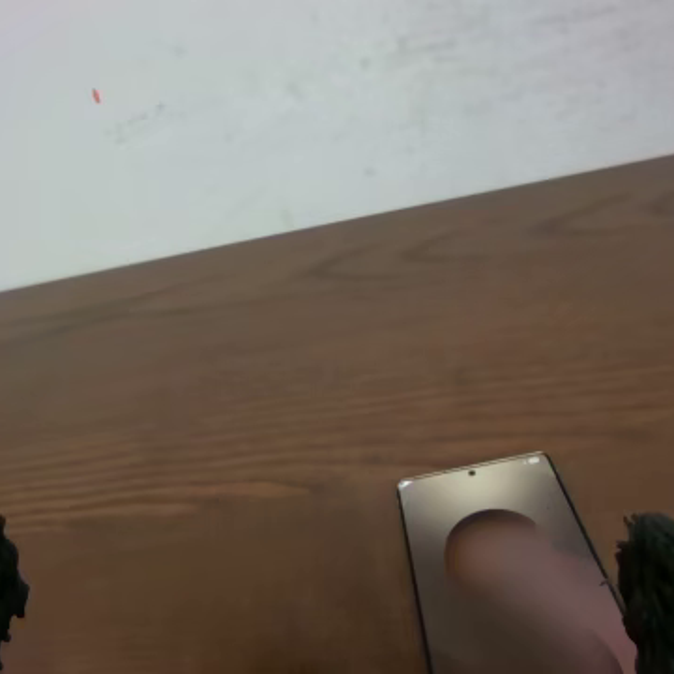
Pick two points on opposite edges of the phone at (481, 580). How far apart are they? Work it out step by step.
Actual size: about 7.8 cm
Opposite edges: (417, 593), (597, 559)
Size in the image = sqrt((597 - 417)^2 + (593 - 559)^2) = 183 px
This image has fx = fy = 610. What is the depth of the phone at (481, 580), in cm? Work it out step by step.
Distance = focal length * actual size / size in the image = 610 * 7.8 / 183 = 26.0 cm
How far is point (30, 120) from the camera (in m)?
0.557
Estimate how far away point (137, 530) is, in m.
0.324
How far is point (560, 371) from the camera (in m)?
0.359
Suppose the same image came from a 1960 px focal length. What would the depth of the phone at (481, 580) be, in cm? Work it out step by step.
Distance = focal length * actual size / size in the image = 1960 * 7.8 / 183 = 83.5 cm
